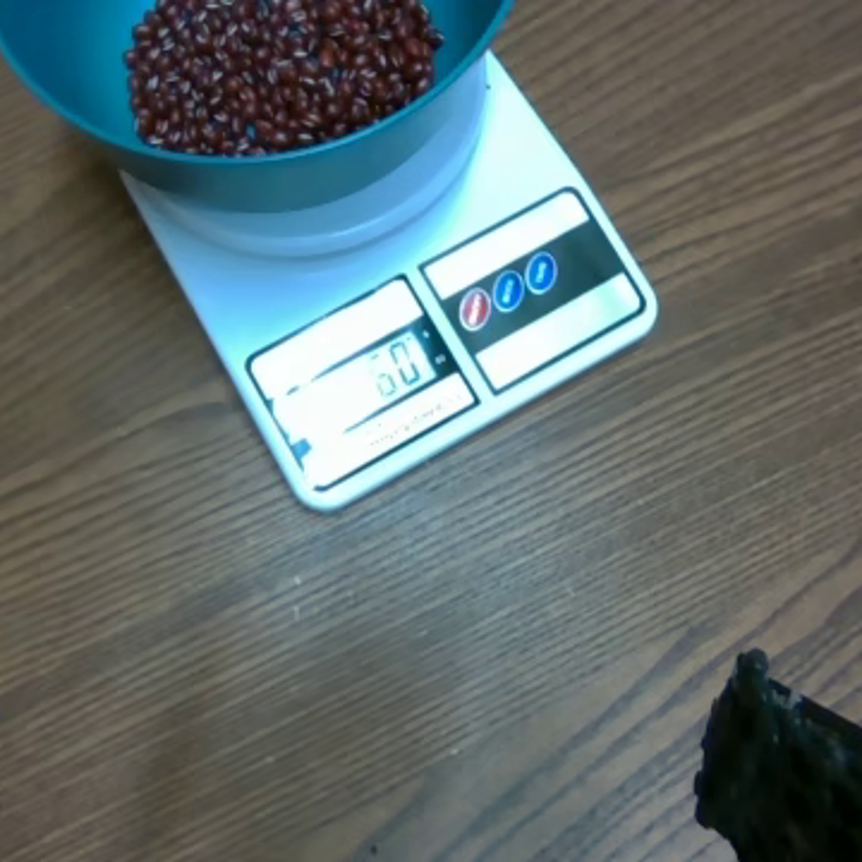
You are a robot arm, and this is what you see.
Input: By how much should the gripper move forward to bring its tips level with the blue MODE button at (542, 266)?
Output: 8.5 in from the fingertips.
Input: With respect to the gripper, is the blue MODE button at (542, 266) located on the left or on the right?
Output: The answer is right.
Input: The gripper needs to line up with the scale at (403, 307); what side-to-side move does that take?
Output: Something like 0.8 in to the right.
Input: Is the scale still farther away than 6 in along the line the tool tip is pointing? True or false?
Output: True.
